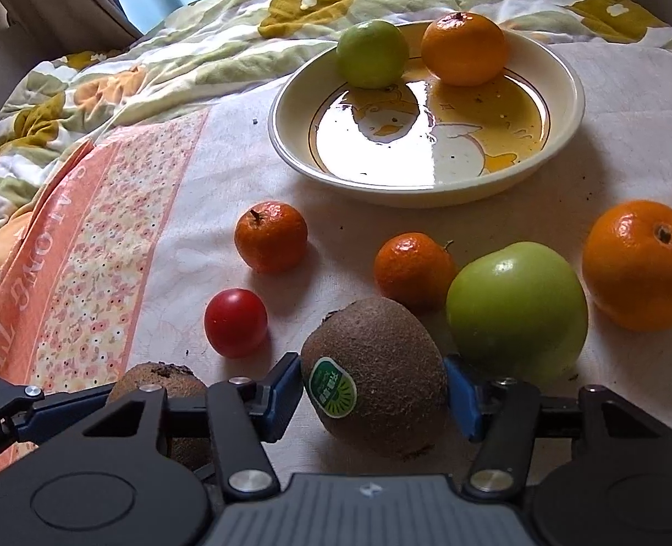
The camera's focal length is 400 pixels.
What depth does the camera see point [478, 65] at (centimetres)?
Approximately 23.6 cm
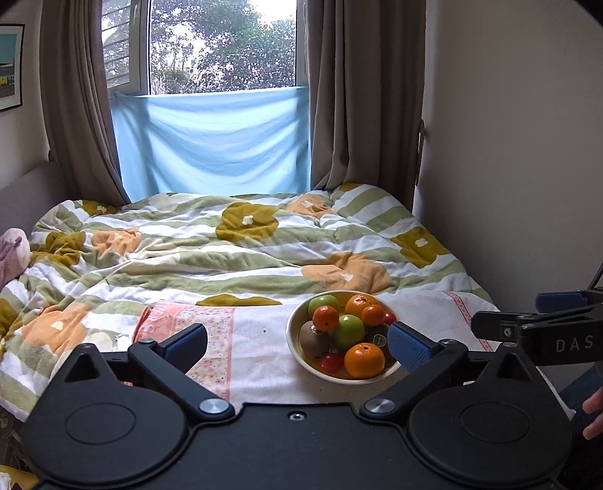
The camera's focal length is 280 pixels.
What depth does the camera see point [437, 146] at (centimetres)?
Approximately 124.8 cm
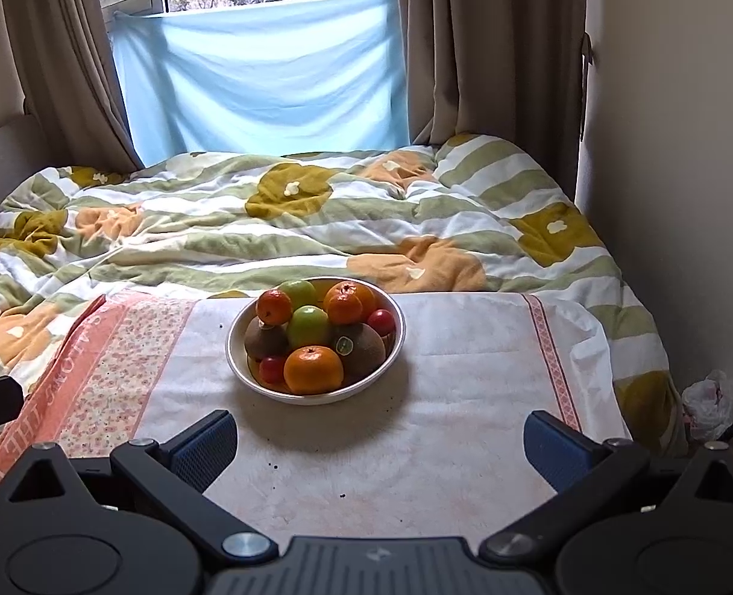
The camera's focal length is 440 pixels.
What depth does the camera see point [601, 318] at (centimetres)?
Approximately 73.1 cm
